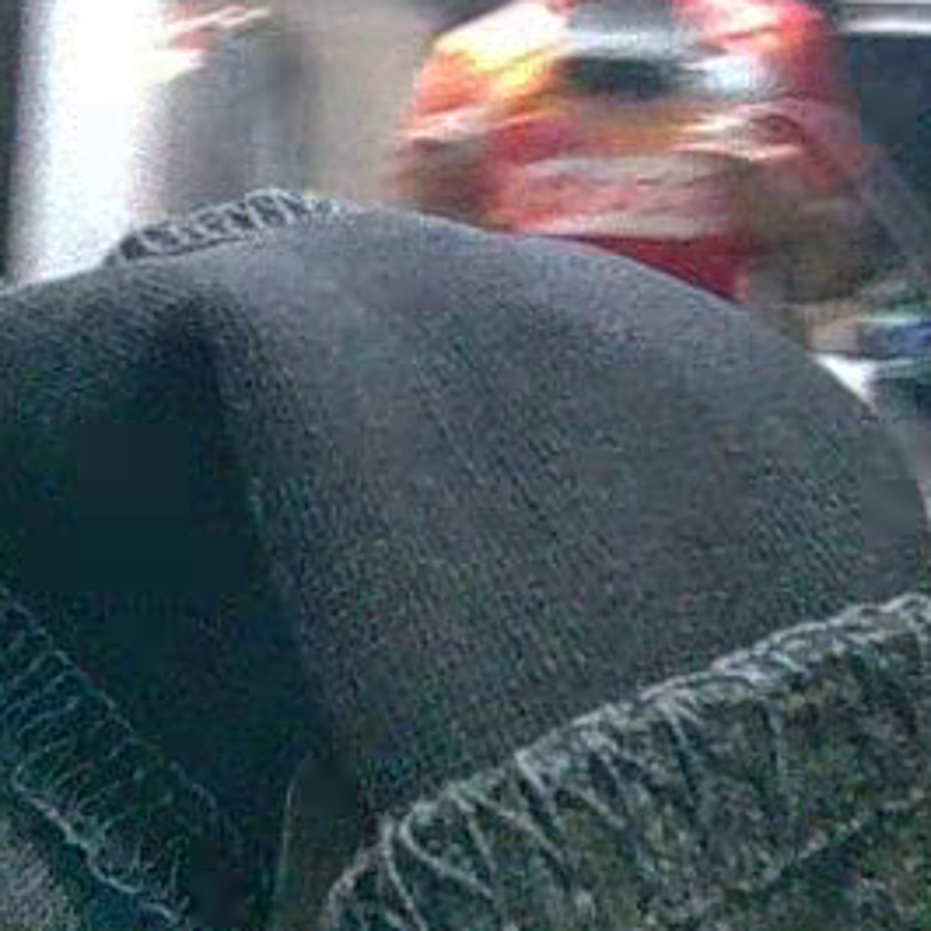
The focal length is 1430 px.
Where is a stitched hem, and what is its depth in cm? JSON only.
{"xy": [673, 803], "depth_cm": 6.4}
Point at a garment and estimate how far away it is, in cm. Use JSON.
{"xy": [477, 519], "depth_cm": 7.6}
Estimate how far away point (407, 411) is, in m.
0.08
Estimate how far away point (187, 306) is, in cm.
8.6
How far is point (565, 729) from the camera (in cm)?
6.7
